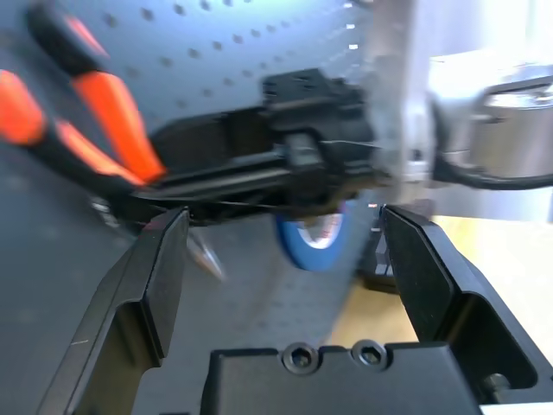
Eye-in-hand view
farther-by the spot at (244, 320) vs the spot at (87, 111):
0.114 m.
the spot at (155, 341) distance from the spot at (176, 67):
0.161 m.
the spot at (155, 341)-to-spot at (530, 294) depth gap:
0.353 m.
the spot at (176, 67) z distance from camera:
0.196 m.
